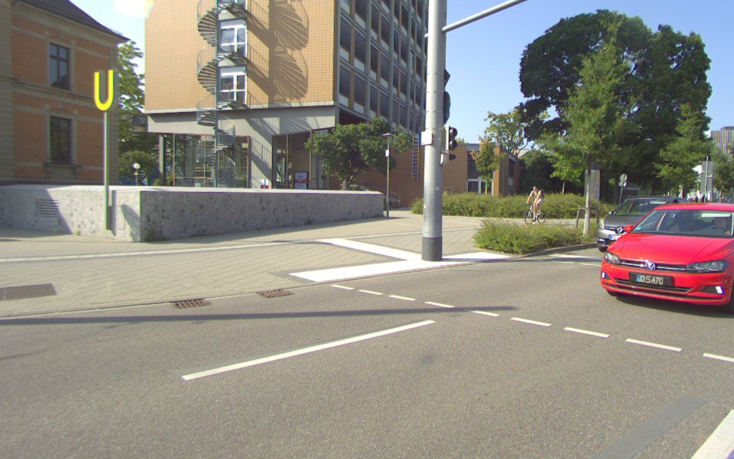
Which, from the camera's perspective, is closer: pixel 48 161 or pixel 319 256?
pixel 319 256

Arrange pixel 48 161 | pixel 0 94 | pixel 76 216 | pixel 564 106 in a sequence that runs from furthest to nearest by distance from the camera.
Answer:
pixel 48 161 → pixel 0 94 → pixel 564 106 → pixel 76 216

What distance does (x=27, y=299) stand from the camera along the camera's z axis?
7.01m

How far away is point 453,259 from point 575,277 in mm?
3099

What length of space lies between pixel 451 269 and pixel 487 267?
32.1 inches

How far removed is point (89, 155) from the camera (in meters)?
29.6

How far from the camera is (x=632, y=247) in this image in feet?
22.2

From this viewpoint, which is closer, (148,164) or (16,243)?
(16,243)

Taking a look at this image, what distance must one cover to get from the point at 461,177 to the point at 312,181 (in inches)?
494

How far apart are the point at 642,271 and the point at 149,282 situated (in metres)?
7.79

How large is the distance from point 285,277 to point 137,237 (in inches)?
235

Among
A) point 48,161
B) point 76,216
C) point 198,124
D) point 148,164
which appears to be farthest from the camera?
point 148,164

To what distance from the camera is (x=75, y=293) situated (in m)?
7.39

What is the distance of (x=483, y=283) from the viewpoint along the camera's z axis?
27.5ft

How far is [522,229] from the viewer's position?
44.3 feet

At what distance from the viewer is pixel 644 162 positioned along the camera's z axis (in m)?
41.6

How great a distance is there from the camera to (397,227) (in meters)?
18.0

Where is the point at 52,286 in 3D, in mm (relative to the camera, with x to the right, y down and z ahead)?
(-5017, 879, 7722)

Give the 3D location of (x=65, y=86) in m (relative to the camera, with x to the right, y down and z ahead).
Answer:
(-17.94, -8.18, 28.13)

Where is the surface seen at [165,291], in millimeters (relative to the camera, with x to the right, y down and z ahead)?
(-3218, 939, 7651)

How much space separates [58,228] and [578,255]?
15.0 metres

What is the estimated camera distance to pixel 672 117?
38.6 metres
